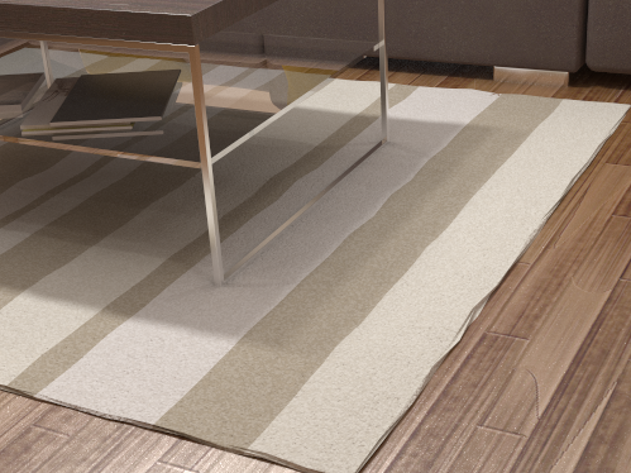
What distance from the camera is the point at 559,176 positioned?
267cm

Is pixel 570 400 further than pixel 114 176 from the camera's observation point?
No

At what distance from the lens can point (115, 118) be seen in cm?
238

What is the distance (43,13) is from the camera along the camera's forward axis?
85.9 inches

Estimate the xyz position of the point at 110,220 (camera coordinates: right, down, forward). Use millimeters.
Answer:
(-478, -37, 2602)

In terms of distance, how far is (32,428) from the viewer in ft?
6.10

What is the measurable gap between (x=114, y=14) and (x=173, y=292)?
21.8 inches

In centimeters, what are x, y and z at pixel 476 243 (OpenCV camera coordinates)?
(34, 2, 238)

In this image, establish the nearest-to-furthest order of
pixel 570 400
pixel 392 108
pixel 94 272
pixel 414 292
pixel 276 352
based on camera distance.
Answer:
pixel 570 400, pixel 276 352, pixel 414 292, pixel 94 272, pixel 392 108

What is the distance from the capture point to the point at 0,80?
8.86ft

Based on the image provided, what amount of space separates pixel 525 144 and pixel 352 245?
0.69 metres

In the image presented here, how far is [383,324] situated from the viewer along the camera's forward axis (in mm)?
2103

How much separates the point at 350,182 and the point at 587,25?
920 mm

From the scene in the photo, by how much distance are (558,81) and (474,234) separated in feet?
3.38

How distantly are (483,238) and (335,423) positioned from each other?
74 cm

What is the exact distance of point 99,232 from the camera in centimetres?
255

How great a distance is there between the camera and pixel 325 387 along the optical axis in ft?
6.24

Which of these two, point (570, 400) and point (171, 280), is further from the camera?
point (171, 280)

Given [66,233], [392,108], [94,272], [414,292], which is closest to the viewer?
[414,292]

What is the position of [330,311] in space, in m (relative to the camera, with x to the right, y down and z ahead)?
(0.03, 0.14, 2.15)

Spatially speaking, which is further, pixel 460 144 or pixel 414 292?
pixel 460 144

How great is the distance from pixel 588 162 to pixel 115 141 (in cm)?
115

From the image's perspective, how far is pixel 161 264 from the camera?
7.78ft
